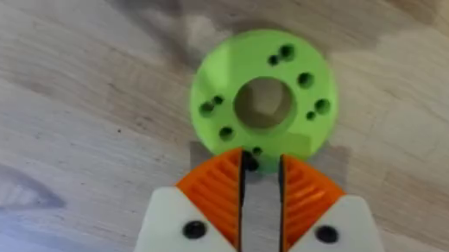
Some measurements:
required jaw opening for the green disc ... 89 mm.
